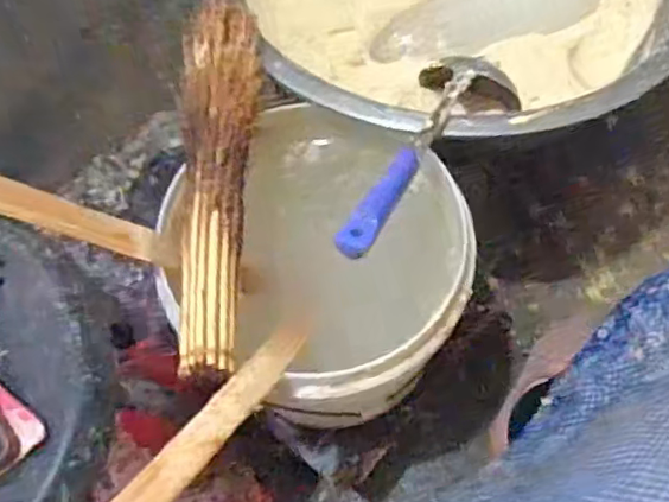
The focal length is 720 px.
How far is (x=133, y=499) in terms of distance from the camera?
379mm

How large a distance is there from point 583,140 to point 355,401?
0.600 metres

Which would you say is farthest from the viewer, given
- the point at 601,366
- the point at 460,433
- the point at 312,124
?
the point at 460,433

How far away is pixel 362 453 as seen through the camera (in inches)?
30.51

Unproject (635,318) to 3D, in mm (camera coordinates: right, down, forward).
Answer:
(268, 60, 612)

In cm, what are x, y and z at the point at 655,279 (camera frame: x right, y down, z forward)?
(29.7, 2.6, 63.4)

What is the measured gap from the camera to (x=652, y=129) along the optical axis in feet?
3.483

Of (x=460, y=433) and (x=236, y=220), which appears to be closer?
(x=236, y=220)

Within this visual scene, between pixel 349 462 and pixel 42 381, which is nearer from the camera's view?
pixel 42 381

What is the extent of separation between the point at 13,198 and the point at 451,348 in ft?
1.649

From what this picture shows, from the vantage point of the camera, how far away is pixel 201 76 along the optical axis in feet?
2.039

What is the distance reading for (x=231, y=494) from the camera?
0.892 metres

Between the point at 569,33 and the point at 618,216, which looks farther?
the point at 618,216

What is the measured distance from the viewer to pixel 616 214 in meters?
1.039

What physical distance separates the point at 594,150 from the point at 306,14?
0.499 meters

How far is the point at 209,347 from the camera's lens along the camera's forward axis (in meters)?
0.518

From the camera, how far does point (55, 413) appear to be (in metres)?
0.463

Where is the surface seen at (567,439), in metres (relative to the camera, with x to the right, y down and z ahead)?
(0.185, 0.150, 0.548)

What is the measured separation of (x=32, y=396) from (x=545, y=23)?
2.119 ft

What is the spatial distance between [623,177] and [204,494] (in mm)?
734

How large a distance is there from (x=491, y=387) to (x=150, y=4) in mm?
892

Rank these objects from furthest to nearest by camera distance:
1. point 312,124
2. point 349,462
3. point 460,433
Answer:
point 460,433
point 349,462
point 312,124

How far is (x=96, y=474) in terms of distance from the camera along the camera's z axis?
46.2 centimetres
